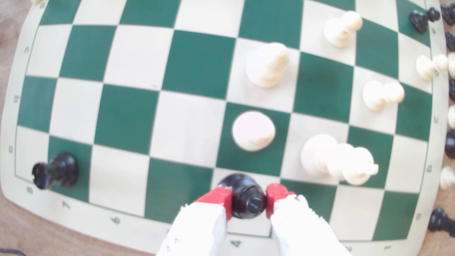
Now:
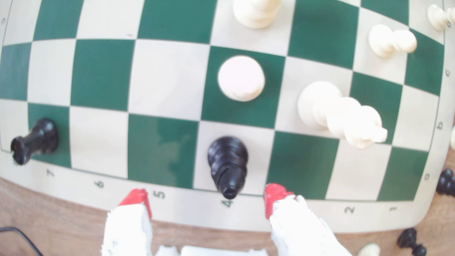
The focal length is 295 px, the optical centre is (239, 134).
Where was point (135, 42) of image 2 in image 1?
[159, 93]
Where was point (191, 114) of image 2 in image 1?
[207, 161]
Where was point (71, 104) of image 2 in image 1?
[94, 143]
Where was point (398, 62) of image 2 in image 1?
[389, 114]
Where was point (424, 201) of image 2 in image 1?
[416, 239]
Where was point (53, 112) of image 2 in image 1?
[75, 148]
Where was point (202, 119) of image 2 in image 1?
[216, 166]
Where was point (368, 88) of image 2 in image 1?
[362, 140]
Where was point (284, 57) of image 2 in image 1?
[289, 114]
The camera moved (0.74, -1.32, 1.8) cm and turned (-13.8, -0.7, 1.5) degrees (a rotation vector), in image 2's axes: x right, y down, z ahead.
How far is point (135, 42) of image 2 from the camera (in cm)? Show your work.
Match in image 1: (159, 93)
Lens distortion: too large to triangulate
Estimated depth ≈ 12.9 cm
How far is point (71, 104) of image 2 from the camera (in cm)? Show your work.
Match in image 1: (94, 143)
Lens distortion: too large to triangulate
Estimated depth ≈ 13.4 cm
